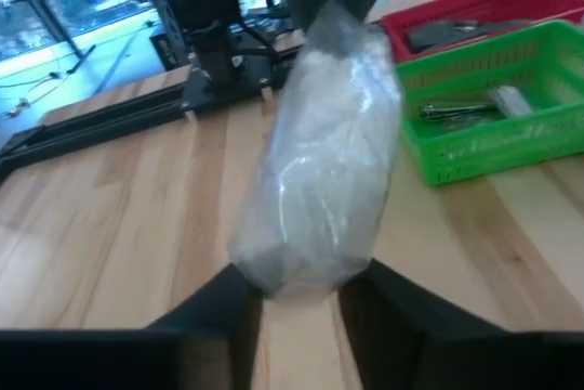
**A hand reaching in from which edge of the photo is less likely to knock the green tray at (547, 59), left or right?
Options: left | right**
left

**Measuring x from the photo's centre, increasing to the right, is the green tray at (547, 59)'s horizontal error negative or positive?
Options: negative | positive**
positive

